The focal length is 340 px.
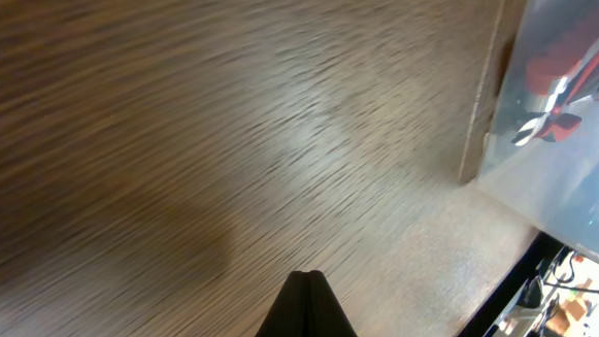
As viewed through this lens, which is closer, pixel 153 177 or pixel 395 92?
pixel 153 177

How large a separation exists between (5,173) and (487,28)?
0.508 ft

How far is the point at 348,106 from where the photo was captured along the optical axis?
10.0 cm

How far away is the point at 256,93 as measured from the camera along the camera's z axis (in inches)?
3.08

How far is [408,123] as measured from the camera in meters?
0.12

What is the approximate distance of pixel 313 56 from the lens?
8.4 centimetres

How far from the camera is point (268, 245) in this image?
10.4cm

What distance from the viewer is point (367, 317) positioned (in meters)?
0.18

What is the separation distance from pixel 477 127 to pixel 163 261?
15.3 cm

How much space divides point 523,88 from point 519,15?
35 mm

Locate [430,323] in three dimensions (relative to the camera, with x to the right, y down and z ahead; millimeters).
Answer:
(108, 127, 270)

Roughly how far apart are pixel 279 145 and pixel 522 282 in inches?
18.89

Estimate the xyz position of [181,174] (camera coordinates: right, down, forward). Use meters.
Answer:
(-0.026, 0.001, 0.075)

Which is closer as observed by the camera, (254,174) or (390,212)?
(254,174)

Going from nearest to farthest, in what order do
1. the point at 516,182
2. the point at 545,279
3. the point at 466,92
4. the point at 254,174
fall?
the point at 254,174
the point at 466,92
the point at 516,182
the point at 545,279

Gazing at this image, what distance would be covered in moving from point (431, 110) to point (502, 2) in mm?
52

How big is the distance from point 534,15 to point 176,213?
168mm

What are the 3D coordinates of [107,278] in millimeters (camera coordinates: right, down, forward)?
(-42, 24, 75)

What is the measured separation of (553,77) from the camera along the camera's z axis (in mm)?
152

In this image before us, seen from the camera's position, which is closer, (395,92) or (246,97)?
(246,97)

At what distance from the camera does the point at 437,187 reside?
0.16 metres

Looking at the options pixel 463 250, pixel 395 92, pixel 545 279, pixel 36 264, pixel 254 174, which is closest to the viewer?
pixel 36 264

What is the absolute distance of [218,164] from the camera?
0.262ft
